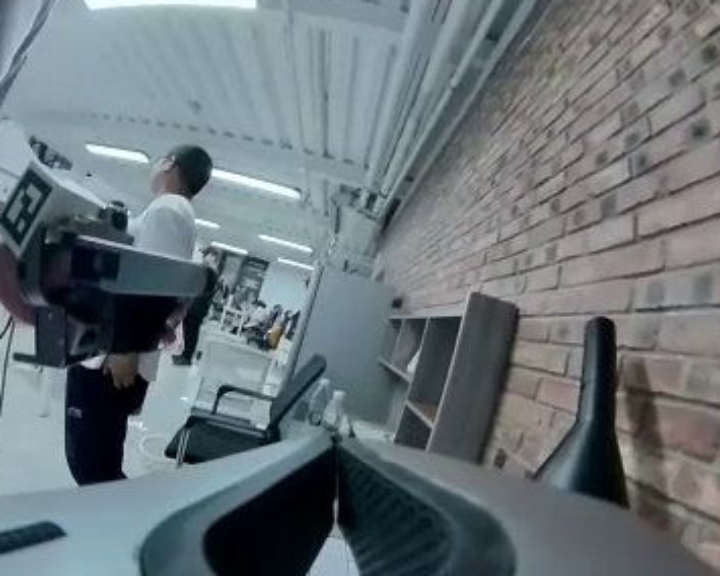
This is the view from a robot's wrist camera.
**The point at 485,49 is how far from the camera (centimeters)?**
119.4 cm

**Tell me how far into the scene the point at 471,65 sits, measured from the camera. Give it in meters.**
1.303 m

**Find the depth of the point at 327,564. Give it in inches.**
17.0 in

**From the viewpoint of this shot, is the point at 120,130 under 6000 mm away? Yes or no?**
yes

